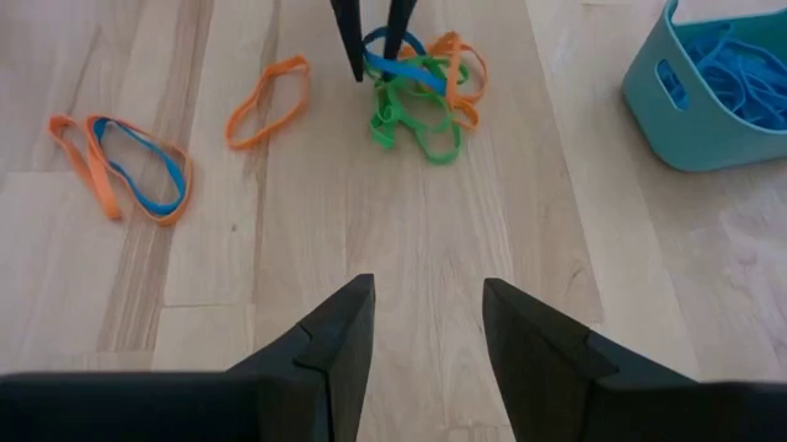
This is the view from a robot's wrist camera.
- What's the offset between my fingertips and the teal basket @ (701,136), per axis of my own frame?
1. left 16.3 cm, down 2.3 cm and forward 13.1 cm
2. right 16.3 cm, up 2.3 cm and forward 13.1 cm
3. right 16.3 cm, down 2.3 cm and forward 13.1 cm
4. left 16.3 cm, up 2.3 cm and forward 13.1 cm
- 2.
